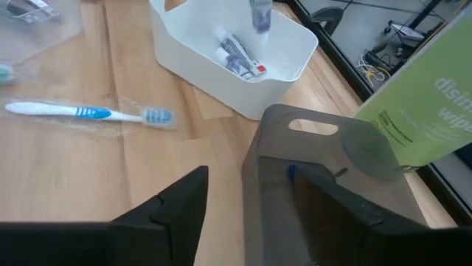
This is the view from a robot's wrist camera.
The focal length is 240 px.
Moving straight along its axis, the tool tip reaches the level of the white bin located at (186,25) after 30.0 cm.
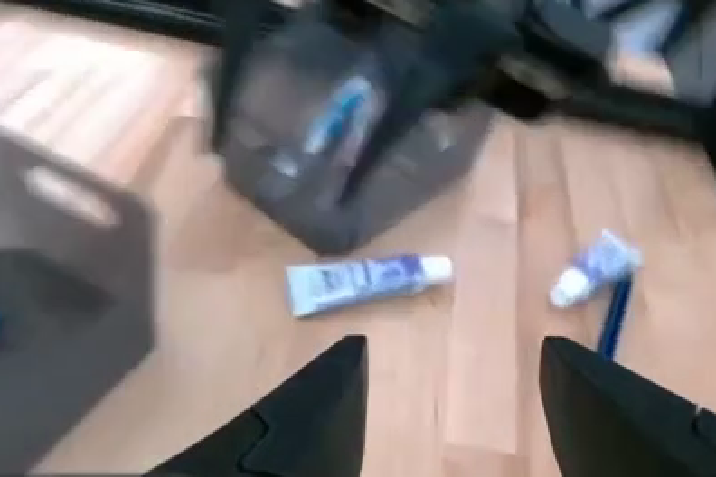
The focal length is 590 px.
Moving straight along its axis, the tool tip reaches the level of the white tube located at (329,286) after 23.5 cm.
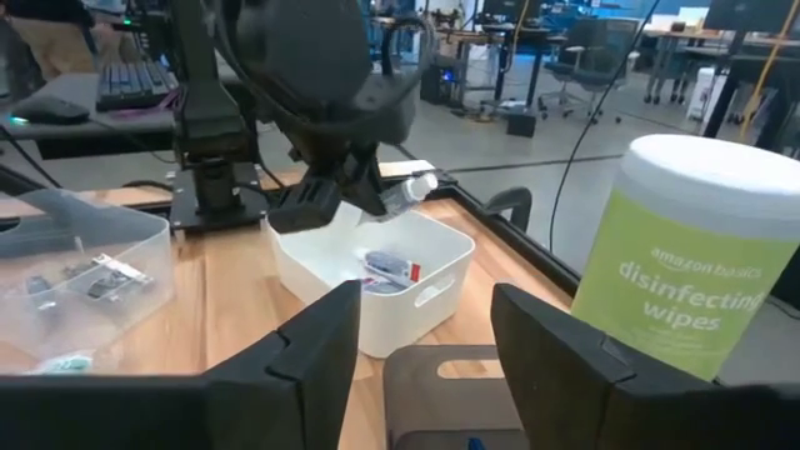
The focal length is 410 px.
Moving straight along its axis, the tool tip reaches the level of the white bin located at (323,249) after 34.7 cm.
